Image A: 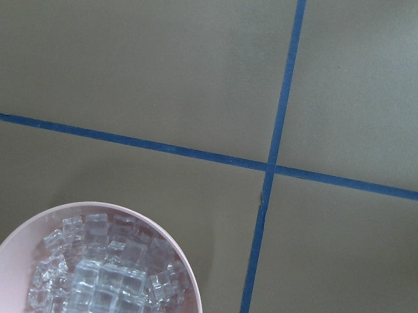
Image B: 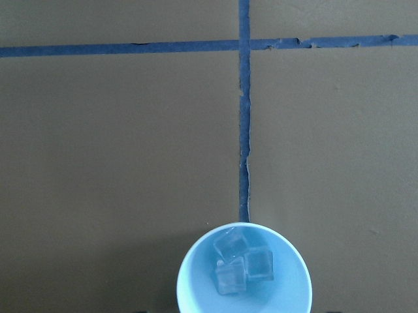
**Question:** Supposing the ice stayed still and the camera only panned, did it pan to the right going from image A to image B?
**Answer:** No

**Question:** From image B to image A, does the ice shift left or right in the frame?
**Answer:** Left

